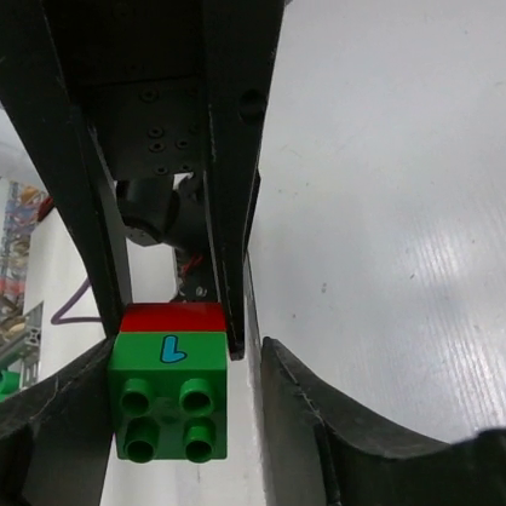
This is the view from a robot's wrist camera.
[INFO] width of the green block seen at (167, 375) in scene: 30 mm
